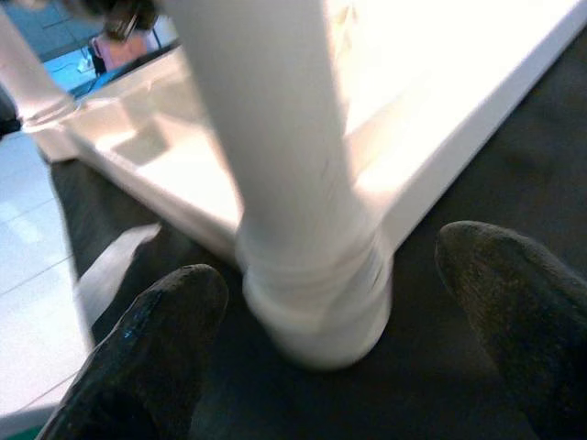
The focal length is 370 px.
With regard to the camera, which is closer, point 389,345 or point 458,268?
point 458,268

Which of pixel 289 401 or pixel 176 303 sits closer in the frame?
pixel 176 303

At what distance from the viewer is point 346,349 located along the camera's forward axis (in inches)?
5.05

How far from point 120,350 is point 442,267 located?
81 millimetres

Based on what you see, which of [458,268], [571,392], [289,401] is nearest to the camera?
[571,392]

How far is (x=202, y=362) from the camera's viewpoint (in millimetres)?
86

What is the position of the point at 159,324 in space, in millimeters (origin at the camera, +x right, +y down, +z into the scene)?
(-25, 20, 69)

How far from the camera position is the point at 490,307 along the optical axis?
80mm

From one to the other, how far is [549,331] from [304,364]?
0.283ft

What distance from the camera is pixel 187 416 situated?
0.078 meters

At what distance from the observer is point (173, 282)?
8.3cm

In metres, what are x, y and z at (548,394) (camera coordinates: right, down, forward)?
(0.044, 0.031, 0.065)

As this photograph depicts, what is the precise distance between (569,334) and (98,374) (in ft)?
0.254

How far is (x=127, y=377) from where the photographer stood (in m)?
0.060

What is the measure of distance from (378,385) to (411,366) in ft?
0.043

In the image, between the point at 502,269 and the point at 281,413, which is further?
the point at 281,413

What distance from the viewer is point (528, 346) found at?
6.8 centimetres

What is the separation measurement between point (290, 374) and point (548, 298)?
9.2 centimetres

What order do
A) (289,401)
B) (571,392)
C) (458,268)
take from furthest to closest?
(289,401)
(458,268)
(571,392)

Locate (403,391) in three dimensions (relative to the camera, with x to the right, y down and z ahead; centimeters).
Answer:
(3.6, 5.8, 12.2)

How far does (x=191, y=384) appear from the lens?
0.257 ft

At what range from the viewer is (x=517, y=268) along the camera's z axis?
73 millimetres
